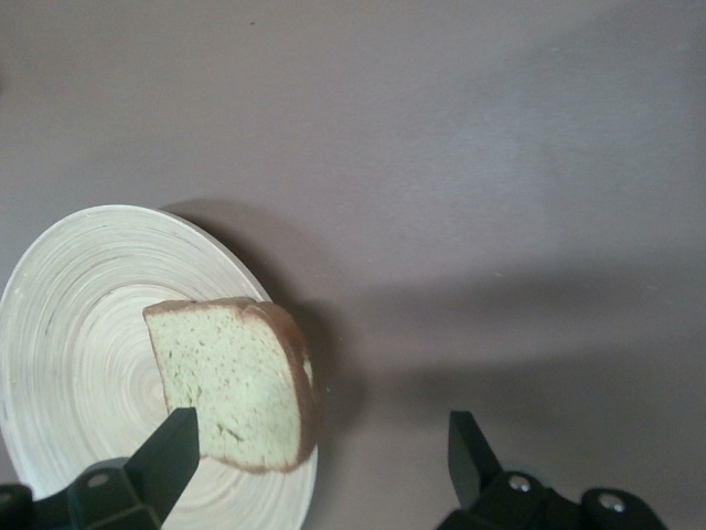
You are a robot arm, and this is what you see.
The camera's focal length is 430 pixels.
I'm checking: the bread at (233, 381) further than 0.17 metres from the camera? Yes.
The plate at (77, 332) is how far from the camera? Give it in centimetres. 36.0
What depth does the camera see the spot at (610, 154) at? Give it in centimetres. 22.9
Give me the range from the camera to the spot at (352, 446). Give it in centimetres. 29.8
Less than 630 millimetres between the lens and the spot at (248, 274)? Yes.
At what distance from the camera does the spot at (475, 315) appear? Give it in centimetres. 26.1
